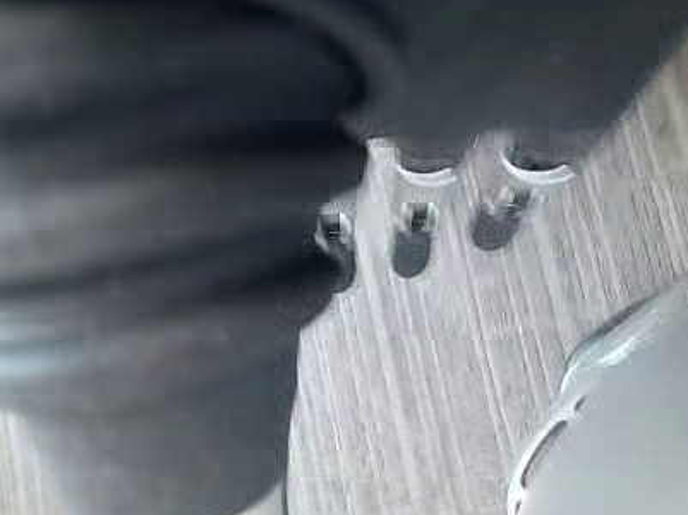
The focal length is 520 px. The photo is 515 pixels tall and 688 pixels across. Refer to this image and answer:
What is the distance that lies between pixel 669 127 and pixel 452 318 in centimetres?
29.7

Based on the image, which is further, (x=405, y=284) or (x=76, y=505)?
(x=405, y=284)

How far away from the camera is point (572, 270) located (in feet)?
2.127

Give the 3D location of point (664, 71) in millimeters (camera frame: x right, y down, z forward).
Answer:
(334, -191, 643)

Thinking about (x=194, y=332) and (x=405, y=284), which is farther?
(x=405, y=284)

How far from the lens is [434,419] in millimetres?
675

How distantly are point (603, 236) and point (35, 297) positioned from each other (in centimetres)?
64.9

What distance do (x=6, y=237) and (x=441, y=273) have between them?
62.3 cm

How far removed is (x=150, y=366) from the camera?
0.331 ft

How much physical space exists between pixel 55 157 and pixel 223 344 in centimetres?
4.9

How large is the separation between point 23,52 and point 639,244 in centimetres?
66.5

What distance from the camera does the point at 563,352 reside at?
0.644 m

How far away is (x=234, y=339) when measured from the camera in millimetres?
109

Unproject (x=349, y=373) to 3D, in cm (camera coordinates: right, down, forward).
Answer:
(0.7, 15.9, 70.7)

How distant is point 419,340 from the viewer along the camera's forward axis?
0.686 metres

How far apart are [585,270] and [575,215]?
0.063 m

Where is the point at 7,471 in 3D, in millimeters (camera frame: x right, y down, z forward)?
(-630, 398, 852)

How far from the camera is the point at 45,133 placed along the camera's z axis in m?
0.087

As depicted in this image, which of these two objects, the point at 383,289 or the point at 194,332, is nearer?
the point at 194,332

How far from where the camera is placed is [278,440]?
5.20 inches

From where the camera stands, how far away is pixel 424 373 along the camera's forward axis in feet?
2.238
